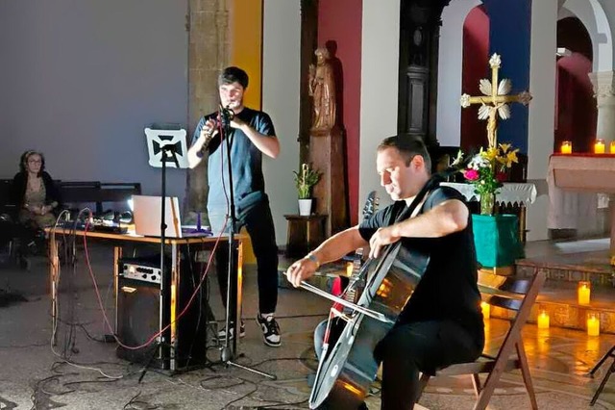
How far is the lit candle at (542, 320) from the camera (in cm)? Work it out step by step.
Opposite edges: (543, 310), (543, 328)
Physical size ~ 13.2 cm
Apparent size = 328 - 310 = 18 px
Focal length ~ 850 px
Distance = focal length * physical size / apparent size = 850 * 13.2 / 18 = 623.3 cm
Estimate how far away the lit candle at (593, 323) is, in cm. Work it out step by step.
Opposite edges: (593, 314), (593, 336)
Physical size ~ 15.2 cm
Apparent size = 336 - 314 = 22 px
Distance = focal length * physical size / apparent size = 850 * 15.2 / 22 = 587.3 cm
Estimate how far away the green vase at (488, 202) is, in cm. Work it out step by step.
Opposite edges: (487, 192), (487, 215)
Physical size ~ 19.4 cm
Apparent size = 215 - 192 = 23 px
Distance = focal length * physical size / apparent size = 850 * 19.4 / 23 = 717.0 cm
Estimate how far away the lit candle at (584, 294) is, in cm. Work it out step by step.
Opposite edges: (583, 281), (583, 305)
Physical size ~ 17.6 cm
Apparent size = 305 - 281 = 24 px
Distance = focal length * physical size / apparent size = 850 * 17.6 / 24 = 623.3 cm
